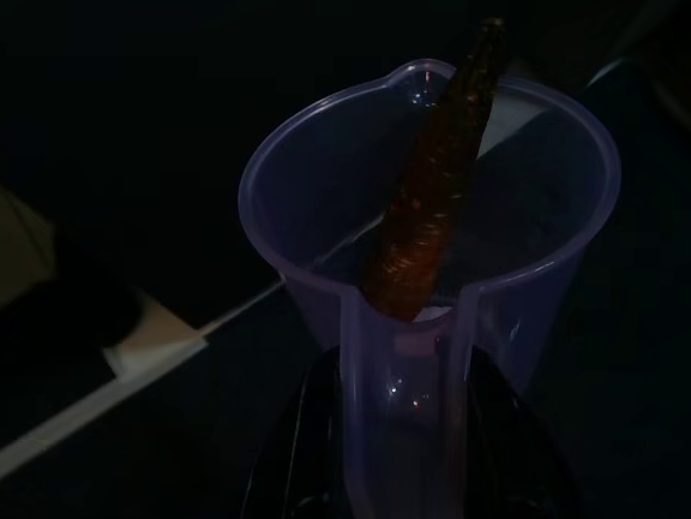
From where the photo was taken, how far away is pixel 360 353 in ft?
0.307

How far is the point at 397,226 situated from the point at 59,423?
2.153 ft

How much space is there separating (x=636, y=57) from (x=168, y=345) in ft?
2.936

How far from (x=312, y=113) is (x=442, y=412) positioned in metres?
0.083

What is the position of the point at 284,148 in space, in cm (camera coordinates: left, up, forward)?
(1.6, 2.9, 12.8)

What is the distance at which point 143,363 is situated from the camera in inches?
25.00

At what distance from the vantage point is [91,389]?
24.63 inches

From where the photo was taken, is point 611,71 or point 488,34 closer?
point 488,34

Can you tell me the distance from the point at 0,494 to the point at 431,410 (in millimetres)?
702

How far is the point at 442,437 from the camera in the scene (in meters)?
0.093

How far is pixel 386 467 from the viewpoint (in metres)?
0.099

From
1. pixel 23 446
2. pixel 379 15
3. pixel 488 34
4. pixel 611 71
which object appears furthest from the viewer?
pixel 611 71

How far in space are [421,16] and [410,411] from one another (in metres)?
0.323

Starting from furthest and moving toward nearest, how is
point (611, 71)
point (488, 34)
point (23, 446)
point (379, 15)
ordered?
point (611, 71), point (23, 446), point (379, 15), point (488, 34)

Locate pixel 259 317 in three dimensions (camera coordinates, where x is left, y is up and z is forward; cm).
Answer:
(11.5, -7.9, 64.9)

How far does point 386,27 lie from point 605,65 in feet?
2.140

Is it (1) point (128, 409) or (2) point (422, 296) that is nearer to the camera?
(2) point (422, 296)

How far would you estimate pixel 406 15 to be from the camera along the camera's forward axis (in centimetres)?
33.2

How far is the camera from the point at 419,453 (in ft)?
0.326

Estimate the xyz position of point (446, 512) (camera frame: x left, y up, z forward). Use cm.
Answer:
(-2.0, -5.0, 9.4)

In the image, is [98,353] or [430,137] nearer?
[430,137]

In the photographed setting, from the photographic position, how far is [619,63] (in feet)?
2.736

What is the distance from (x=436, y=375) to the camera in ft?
0.321
